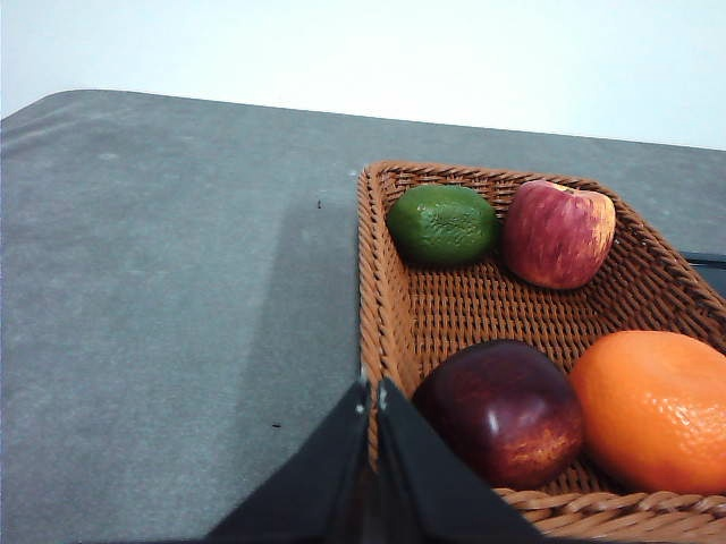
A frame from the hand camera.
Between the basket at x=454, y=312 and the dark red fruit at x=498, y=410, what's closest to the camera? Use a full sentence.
Between the basket at x=454, y=312 and the dark red fruit at x=498, y=410, the one that comes first in depth is the dark red fruit.
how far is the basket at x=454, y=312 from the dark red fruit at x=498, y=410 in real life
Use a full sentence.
The Euclidean distance from the dark red fruit at x=498, y=410 to the basket at x=454, y=312 measures 14.4 cm.
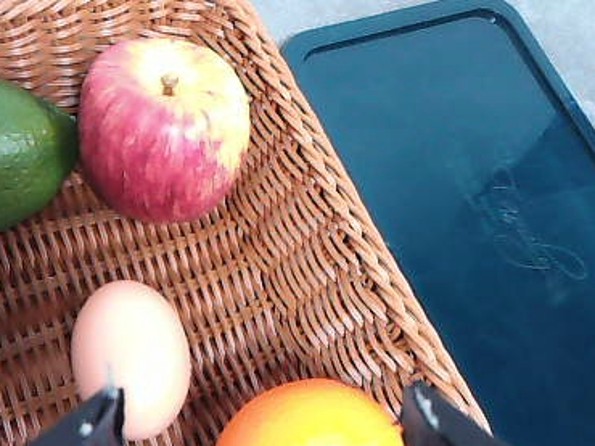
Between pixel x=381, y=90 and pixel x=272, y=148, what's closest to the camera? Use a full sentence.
Between pixel x=381, y=90 and pixel x=272, y=148, the one that comes first in depth is pixel x=272, y=148.
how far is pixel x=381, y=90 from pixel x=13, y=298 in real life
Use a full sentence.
The Euclidean distance from pixel x=13, y=298 to pixel x=381, y=90 measures 22.7 cm.
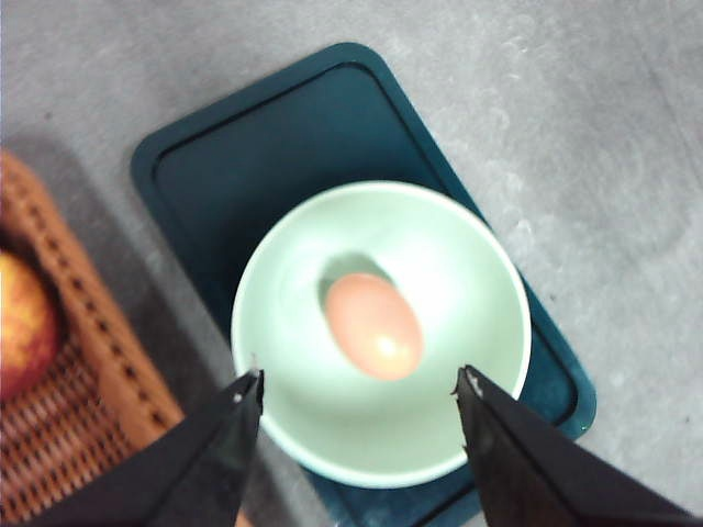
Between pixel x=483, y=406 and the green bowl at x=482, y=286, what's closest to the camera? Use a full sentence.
Between pixel x=483, y=406 and the green bowl at x=482, y=286, the one that comes first in depth is pixel x=483, y=406.
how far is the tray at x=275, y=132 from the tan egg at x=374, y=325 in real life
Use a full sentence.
The Euclidean distance from the tan egg at x=374, y=325 to the tray at x=275, y=132 measures 12.9 cm.
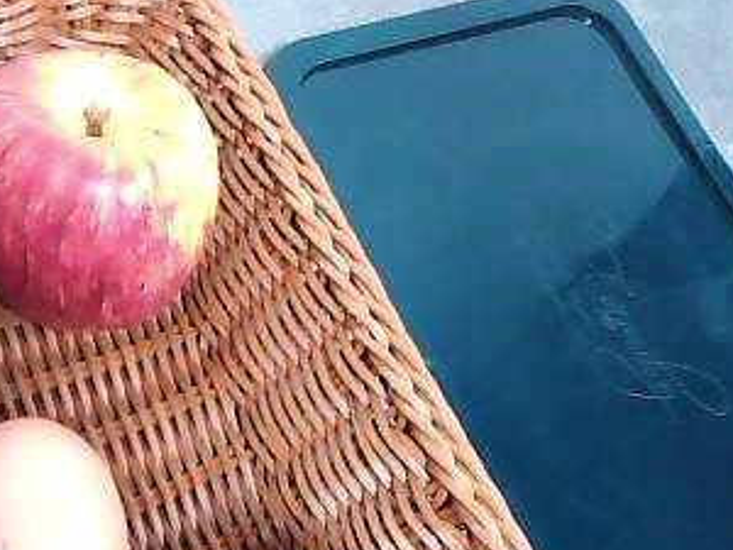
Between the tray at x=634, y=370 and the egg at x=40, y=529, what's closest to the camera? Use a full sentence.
Between the tray at x=634, y=370 and the egg at x=40, y=529, the one that comes first in depth is the egg.
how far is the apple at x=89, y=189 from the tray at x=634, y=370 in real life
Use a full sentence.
The Euclidean distance from the tray at x=634, y=370 to the apple at x=89, y=189 measures 20.9 cm.
